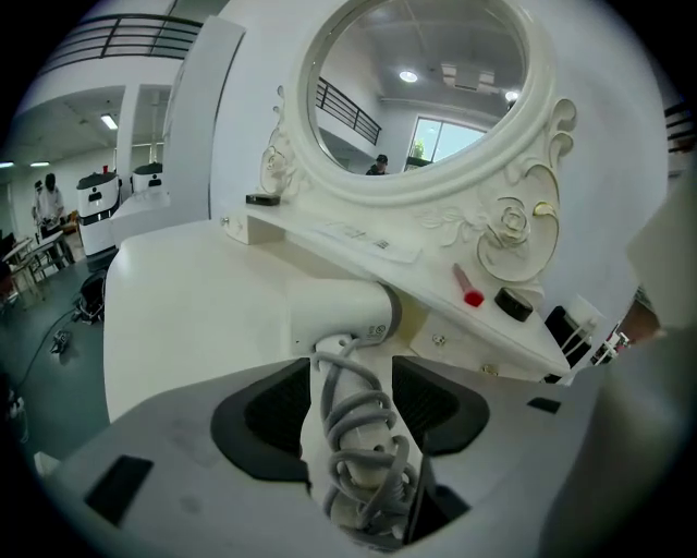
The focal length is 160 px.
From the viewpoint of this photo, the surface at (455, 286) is 16.8 cm away.
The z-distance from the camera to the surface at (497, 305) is 15.5 cm.
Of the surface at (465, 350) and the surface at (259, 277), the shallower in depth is the surface at (465, 350).
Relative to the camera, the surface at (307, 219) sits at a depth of 27.4 cm.
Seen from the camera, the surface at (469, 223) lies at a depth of 19.8 cm.
